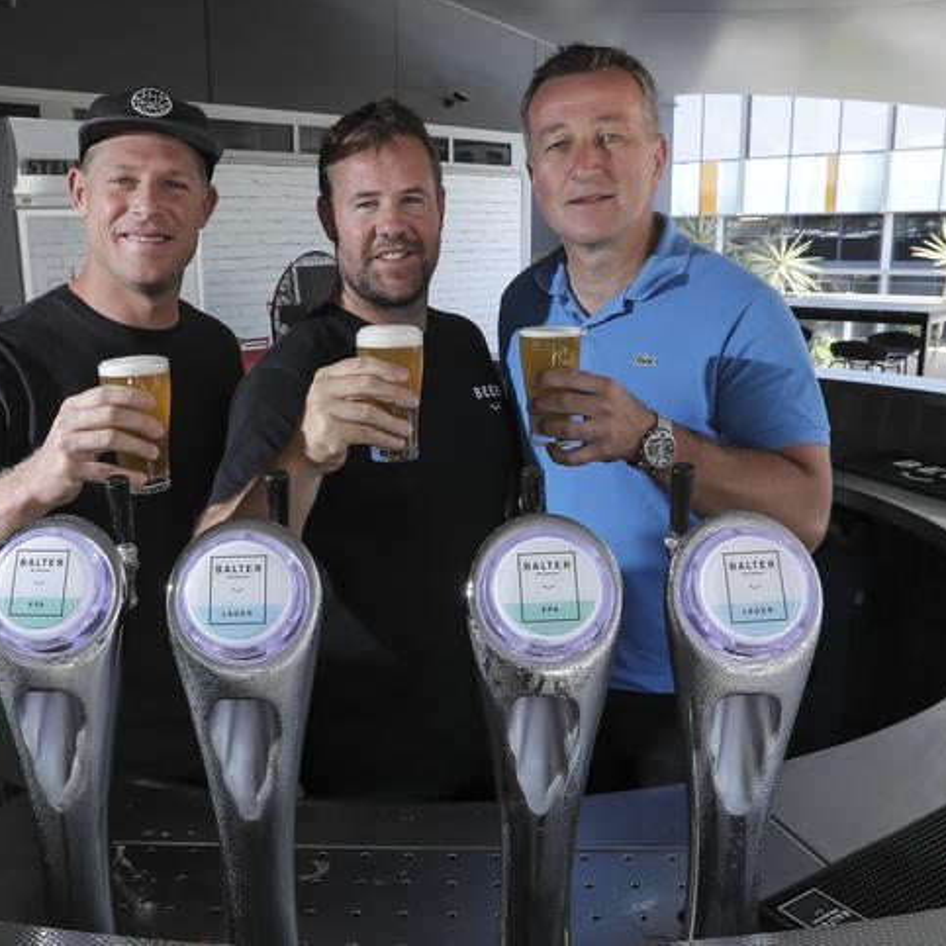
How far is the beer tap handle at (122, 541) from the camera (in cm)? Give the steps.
Edge pixels: (116, 476), (134, 606)
Actual size ≈ 10.0 cm
Size in the image = √((134 - 116)² + (606 - 476)²) = 131 px
Focal length ≈ 1000 px
Distance = focal length · actual size / size in the image = 1000 · 10.0 / 131 = 76.3 cm
